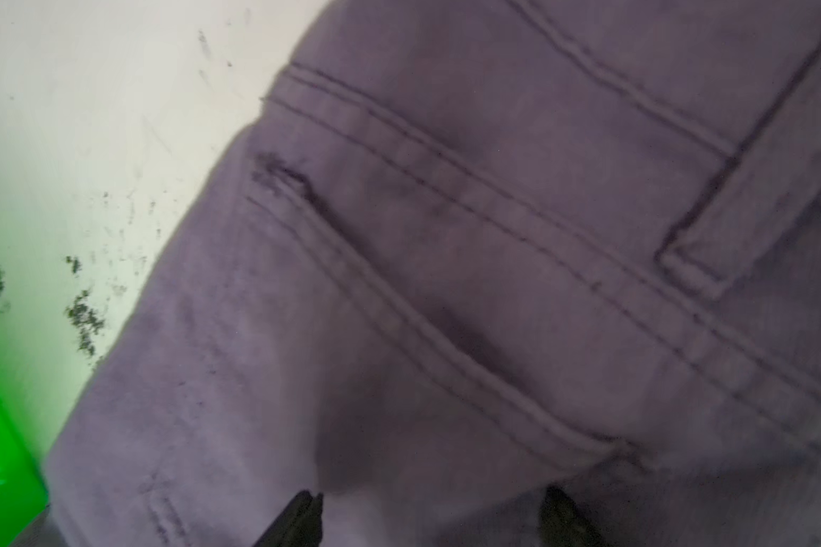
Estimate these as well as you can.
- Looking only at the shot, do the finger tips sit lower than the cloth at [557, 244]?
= yes
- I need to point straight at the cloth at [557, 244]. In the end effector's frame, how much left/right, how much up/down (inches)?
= right by 1.3, then up by 2.4
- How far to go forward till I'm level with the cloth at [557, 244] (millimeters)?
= 25
